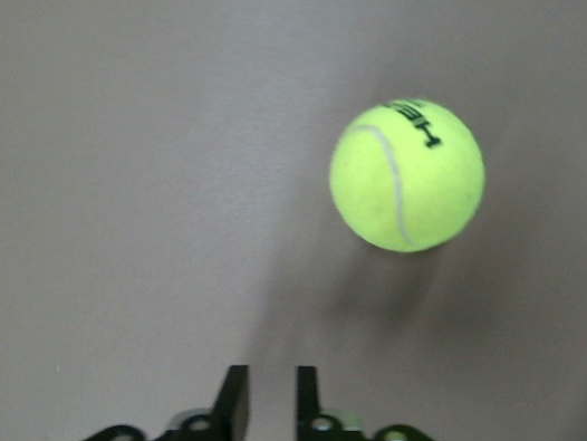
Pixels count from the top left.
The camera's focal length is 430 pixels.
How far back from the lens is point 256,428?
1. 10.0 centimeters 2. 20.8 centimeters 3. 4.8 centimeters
2.
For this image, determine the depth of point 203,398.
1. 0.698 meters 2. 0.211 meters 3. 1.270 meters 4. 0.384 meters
2.
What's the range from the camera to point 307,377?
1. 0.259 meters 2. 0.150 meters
2.
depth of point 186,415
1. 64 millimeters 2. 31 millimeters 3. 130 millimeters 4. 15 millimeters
3.
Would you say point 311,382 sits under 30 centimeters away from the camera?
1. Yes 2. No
1.
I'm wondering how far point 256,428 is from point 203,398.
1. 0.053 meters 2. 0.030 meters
2.
